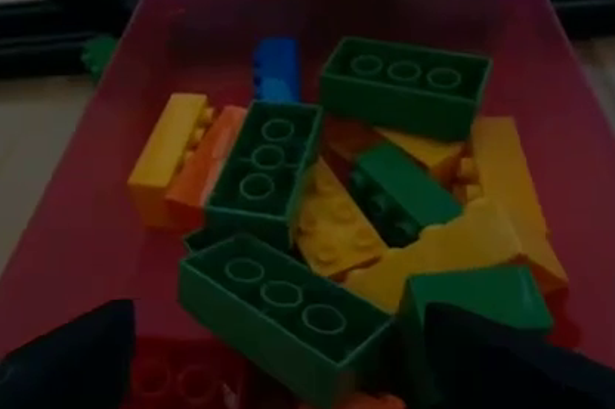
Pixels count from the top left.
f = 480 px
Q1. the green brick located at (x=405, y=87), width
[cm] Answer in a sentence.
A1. A grasp on the green brick located at (x=405, y=87) requires a jaw opening of about 4 cm.

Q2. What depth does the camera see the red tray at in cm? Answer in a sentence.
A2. The red tray lies at roughly 18 cm from the camera.

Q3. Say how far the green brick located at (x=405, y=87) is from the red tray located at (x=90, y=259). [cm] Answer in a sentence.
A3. The distance of the green brick located at (x=405, y=87) from the red tray located at (x=90, y=259) is about 14 cm.

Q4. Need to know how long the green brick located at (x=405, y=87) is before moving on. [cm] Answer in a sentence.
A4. Along its longest axis, the green brick located at (x=405, y=87) measures 6 cm.

